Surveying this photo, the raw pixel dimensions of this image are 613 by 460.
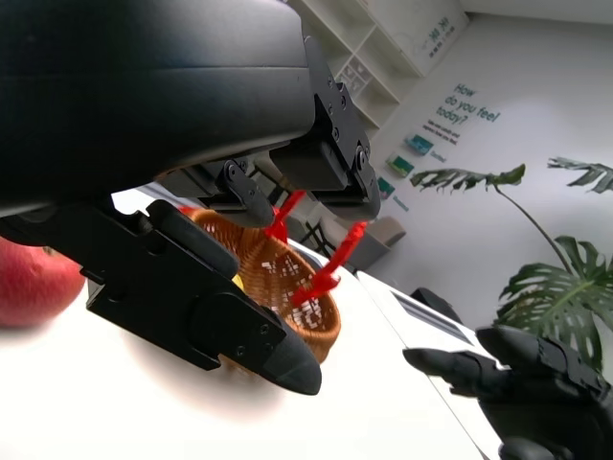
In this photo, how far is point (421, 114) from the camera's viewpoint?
11.975 feet

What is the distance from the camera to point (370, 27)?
346.7 centimetres

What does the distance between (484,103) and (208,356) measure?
11.867 ft

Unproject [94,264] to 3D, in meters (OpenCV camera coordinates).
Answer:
(-0.048, 0.008, 0.083)

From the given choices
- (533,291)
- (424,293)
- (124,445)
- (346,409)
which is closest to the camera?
(124,445)

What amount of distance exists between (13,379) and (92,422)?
0.052m

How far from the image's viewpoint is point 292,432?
33.3 centimetres

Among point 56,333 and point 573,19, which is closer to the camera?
point 56,333

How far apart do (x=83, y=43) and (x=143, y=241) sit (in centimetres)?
4.7

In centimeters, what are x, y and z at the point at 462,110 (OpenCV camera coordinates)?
(132.5, -105.4, 333.5)

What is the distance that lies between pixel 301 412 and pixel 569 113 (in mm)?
3125

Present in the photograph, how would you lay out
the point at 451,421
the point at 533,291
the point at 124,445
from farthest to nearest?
the point at 533,291 → the point at 451,421 → the point at 124,445

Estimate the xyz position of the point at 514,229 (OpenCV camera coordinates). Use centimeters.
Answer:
(142.5, -0.4, 265.3)

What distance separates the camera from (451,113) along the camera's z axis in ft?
11.191

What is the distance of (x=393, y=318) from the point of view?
0.787 metres

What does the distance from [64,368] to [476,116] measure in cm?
351.0

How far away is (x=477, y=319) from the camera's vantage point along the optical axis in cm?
260.9

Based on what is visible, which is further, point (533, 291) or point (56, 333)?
point (533, 291)

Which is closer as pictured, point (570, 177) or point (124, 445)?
point (124, 445)

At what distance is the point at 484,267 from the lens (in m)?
2.709

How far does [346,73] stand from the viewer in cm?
372.4

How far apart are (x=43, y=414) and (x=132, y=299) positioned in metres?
0.197

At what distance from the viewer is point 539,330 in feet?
4.439
